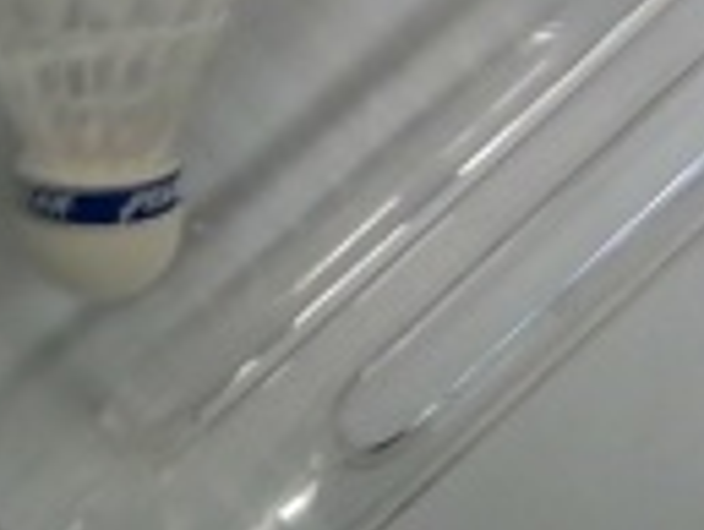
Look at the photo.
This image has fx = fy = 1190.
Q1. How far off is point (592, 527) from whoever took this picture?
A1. About 9.2 inches

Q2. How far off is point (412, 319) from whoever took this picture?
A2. About 8.5 inches

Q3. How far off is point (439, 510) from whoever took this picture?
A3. About 8.9 inches

